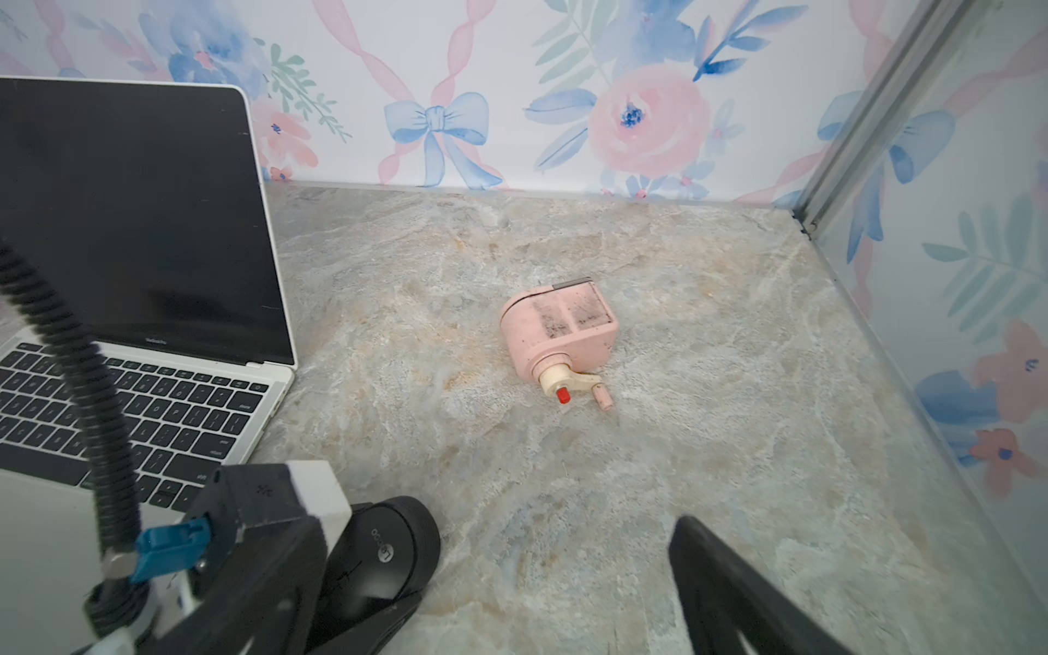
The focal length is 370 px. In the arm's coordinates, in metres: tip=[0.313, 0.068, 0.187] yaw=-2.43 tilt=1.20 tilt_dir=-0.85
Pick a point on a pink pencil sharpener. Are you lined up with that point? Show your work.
Pink pencil sharpener: at (558, 334)
Where the gripper would land if lowered vertically: (510, 625)
Error right in the image: about 0.041 m
Error up in the image: about 0.170 m
Image right, in the arm's axes = (cos(yaw), sin(yaw)) = (cos(-2.43), sin(-2.43)) = (-0.757, -0.653)
Image up, in the arm's axes = (-sin(yaw), cos(yaw)) = (0.653, -0.757)
Move = error right * image right + error up * image up = 0.041 * (-0.757, -0.653) + 0.170 * (0.653, -0.757) = (0.080, -0.155) m
New position = tip + move = (0.313, 0.068) + (0.080, -0.155) = (0.393, -0.087) m
Length of the move = sqrt(0.080^2 + (-0.155)^2) = 0.174 m
Lined up (within 0.02 m)? 0.174 >= 0.02, so no
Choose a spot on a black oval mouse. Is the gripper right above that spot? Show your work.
Black oval mouse: at (392, 543)
Where the gripper would land if lowered vertically: (510, 625)
Error right in the image: about -0.071 m
Error up in the image: about 0.034 m
Image right, in the arm's axes = (cos(yaw), sin(yaw)) = (cos(-2.43), sin(-2.43)) = (-0.757, -0.653)
Image up, in the arm's axes = (-sin(yaw), cos(yaw)) = (0.653, -0.757)
Move = error right * image right + error up * image up = -0.071 * (-0.757, -0.653) + 0.034 * (0.653, -0.757) = (0.076, 0.021) m
New position = tip + move = (0.313, 0.068) + (0.076, 0.021) = (0.389, 0.089) m
Length of the move = sqrt(0.076^2 + 0.021^2) = 0.079 m
Lined up (within 0.02 m)? 0.079 >= 0.02, so no
